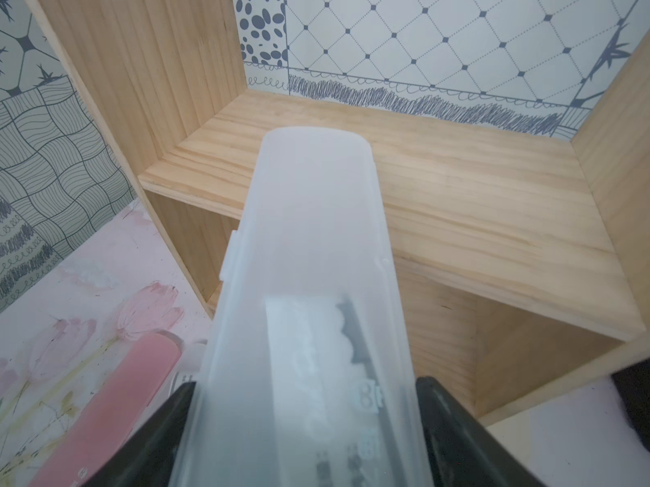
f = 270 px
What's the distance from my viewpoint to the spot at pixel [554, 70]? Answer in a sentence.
From the viewpoint of this photo, the spot at pixel [554, 70] is 36.3 centimeters away.
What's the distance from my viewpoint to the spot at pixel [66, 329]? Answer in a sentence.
From the viewpoint of this photo, the spot at pixel [66, 329] is 43.2 centimeters away.
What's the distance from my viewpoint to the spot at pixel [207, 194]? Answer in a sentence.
From the viewpoint of this photo, the spot at pixel [207, 194] is 22.2 centimeters away.
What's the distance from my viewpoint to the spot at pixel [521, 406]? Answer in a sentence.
From the viewpoint of this photo, the spot at pixel [521, 406] is 26.8 centimeters away.
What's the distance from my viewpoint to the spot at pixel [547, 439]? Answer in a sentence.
From the viewpoint of this photo, the spot at pixel [547, 439] is 37.7 centimeters away.
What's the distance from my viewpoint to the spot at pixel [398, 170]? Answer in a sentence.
From the viewpoint of this photo, the spot at pixel [398, 170] is 25.2 centimeters away.
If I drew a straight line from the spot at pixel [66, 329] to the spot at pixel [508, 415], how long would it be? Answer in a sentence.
A string stretched from the spot at pixel [66, 329] to the spot at pixel [508, 415] would measure 63.7 centimeters.
